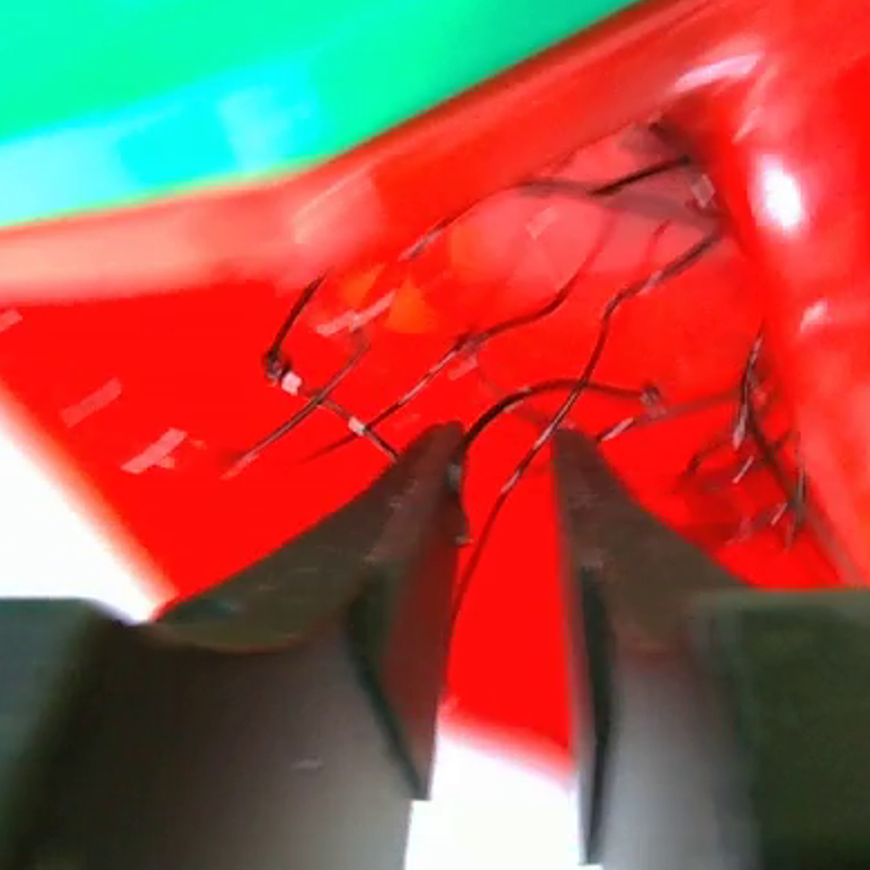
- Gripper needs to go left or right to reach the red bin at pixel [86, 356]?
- Pretty sure it's left.
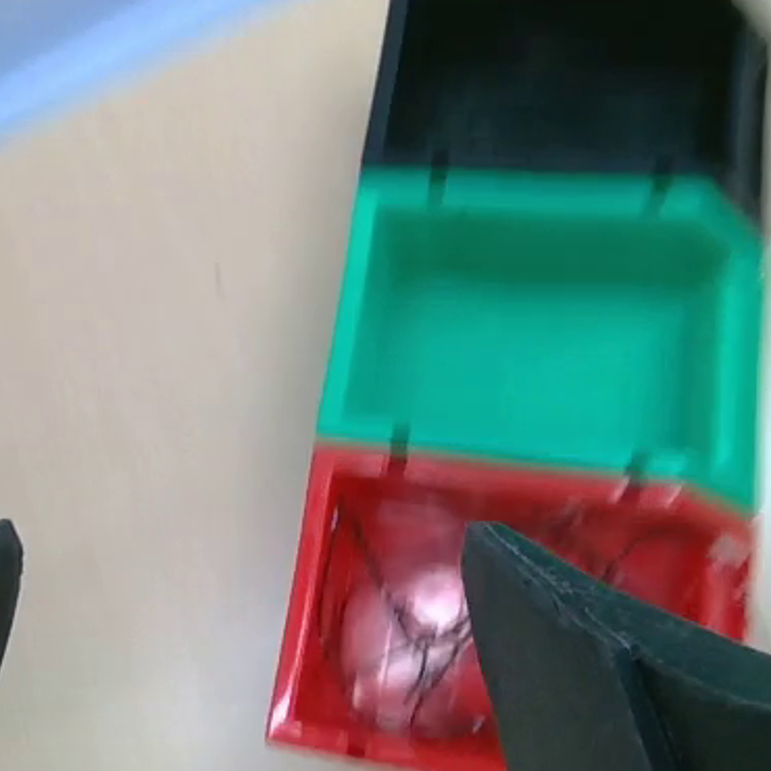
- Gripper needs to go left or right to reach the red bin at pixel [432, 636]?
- Pretty sure it's right.
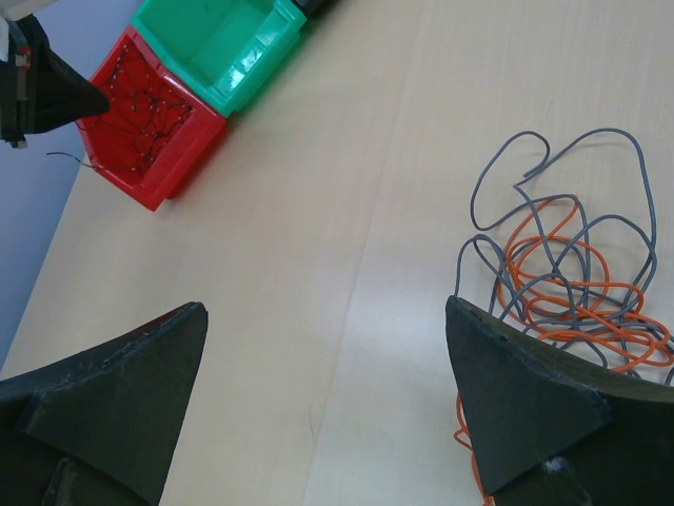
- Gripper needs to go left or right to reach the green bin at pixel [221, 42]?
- Pretty sure it's left.
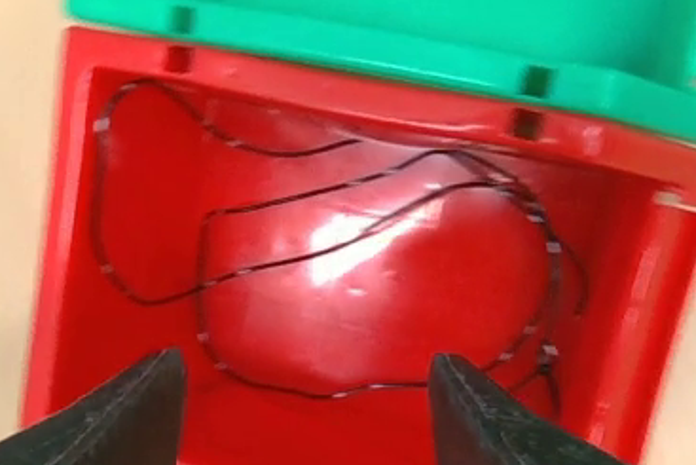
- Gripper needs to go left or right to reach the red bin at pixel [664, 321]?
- Pretty sure it's right.
